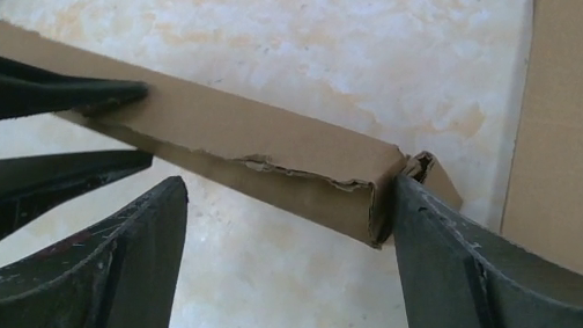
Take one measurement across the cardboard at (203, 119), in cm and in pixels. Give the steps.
Actual size: about 2.9 cm
Edges: (188, 169), (212, 90)
Size in the image = sqrt((212 - 188)^2 + (169 - 90)^2) = 83 px
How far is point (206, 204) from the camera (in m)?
0.315
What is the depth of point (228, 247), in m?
0.301
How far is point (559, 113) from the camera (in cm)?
23.6
